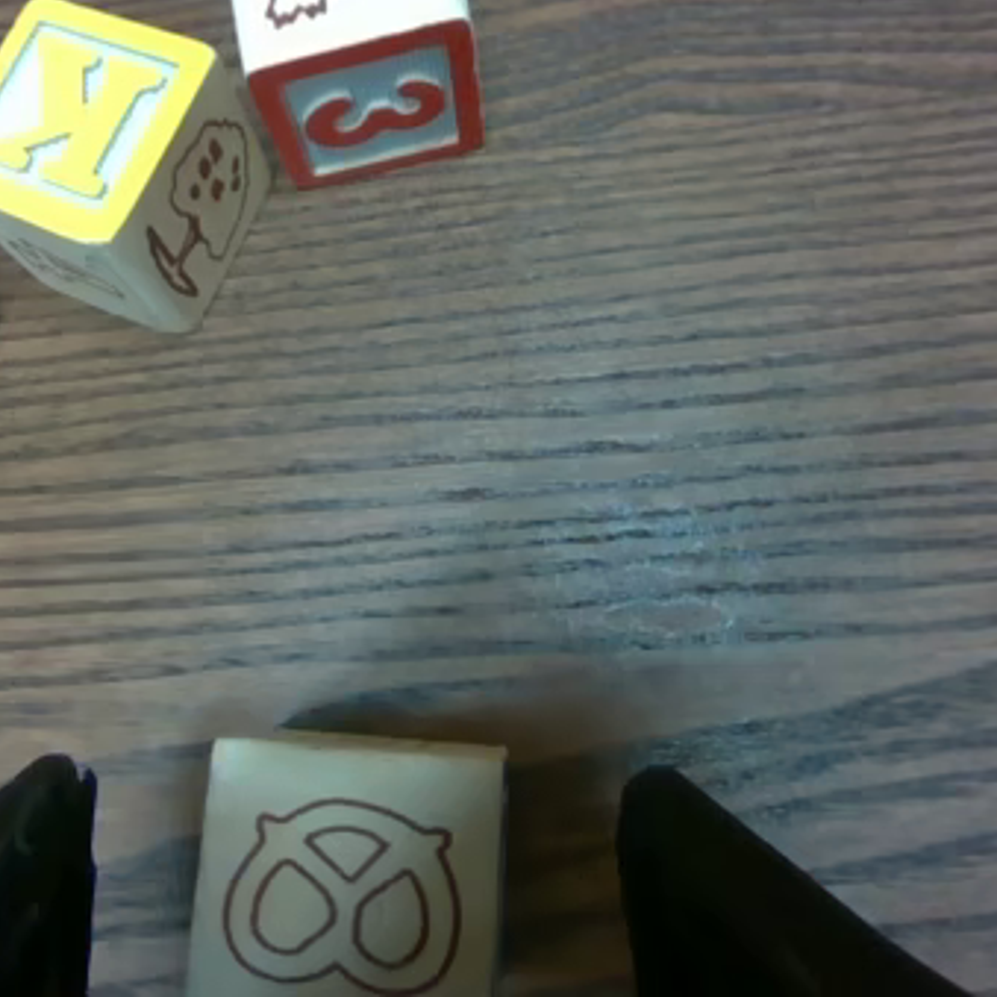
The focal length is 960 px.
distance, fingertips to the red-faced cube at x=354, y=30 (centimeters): 9.3
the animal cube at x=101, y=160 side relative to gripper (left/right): left
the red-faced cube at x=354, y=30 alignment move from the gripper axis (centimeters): left 0.4 and up 7.1
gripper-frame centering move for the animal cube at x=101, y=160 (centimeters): left 3.5 and up 5.6
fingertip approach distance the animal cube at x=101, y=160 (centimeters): 5.2
